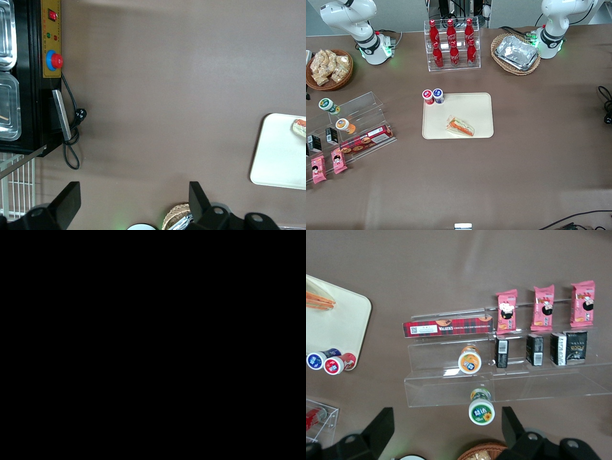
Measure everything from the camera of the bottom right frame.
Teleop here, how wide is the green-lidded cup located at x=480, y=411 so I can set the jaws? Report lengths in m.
approx. 0.051 m
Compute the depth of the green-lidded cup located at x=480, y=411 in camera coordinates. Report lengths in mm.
approx. 390 mm
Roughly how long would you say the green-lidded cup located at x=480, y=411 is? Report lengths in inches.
approx. 3.6 in
